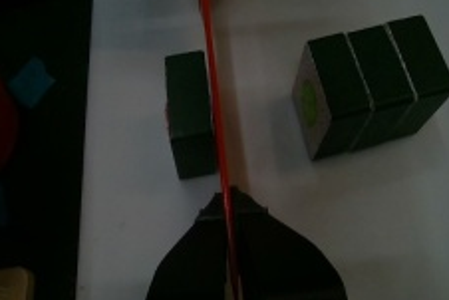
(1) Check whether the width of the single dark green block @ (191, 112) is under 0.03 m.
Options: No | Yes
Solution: Yes
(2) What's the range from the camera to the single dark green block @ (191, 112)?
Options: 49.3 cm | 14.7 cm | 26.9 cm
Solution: 14.7 cm
